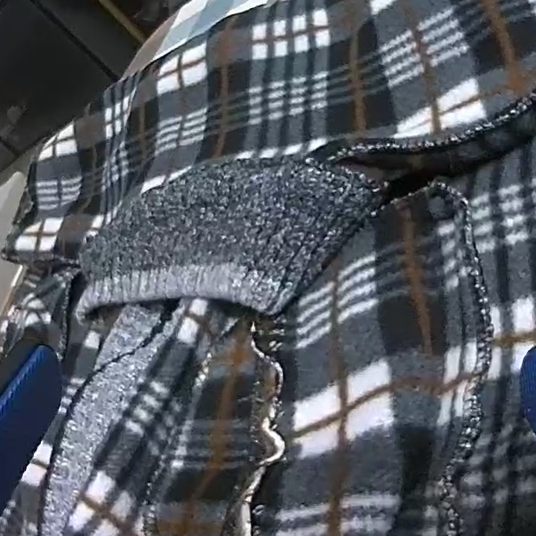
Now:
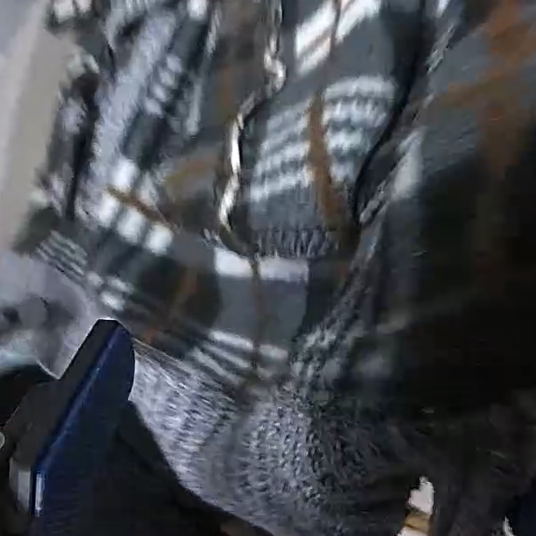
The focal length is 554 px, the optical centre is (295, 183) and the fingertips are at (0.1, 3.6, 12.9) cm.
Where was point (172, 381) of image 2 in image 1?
out of view
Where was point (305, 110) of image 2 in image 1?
[322, 514]
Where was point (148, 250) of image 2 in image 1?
out of view
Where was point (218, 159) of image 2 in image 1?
[223, 527]
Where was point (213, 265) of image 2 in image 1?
out of view
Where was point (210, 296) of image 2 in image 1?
out of view
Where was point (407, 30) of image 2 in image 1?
[414, 445]
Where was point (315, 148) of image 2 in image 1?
out of view
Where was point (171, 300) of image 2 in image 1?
out of view
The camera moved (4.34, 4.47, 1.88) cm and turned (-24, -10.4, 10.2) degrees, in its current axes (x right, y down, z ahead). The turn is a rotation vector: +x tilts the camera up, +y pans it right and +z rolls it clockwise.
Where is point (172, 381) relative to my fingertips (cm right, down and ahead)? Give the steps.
Match in image 1: out of view, so can't triangulate
Depth: about 16.5 cm
Right of the camera: about -3.9 cm
Down from the camera: about 6.3 cm
Offset = (right, down, depth) - fingertips = (-3.9, 6.3, 16.5) - (0.1, 3.6, 12.9) = (-4.0, 2.7, 3.6) cm
Would closing now pinch that exact spot? no
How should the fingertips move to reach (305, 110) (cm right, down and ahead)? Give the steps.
Match in image 1: (322, 514)
Lens distortion: large, but it mostly cancels out here
Without the rotation = (322, 514) rotated by (24, 10.4, -10.2) degrees = (448, 239)
Parallax in x = 448 - 305 = 143 px
Pixels from centre = 448 - 295 = 153 px
Depth = (focal length * move right - pixels from centre * move ahead) / parallax = (554 * 4.34 - 153 * 1.88) / 143 = (2404.36 - 287.64) / 143 = 2116.72 / 143 = 14.8 cm
Right of the camera = (x - centre x) * depth / focal length = (305 - 295) * 14.8 / 554 = 0.3 cm
Down from the camera = (y - centre y) * depth / focal length = (110 - 183) * 14.8 / 554 = -2.0 cm
Offset = (right, down, depth) - fingertips = (0.3, -2.0, 14.8) - (0.1, 3.6, 12.9) = (0.2, -5.6, 1.9) cm
Would closing now pinch that exact spot? no
